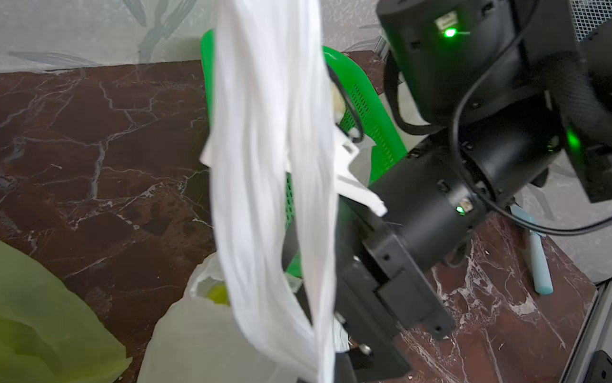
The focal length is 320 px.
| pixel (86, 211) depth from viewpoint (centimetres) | 36.3 |
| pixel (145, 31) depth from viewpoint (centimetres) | 52.1 |
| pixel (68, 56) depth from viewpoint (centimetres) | 48.4 |
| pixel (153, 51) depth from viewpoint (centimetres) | 54.9 |
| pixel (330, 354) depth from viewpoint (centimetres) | 7.9 |
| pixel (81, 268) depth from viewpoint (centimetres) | 33.0 |
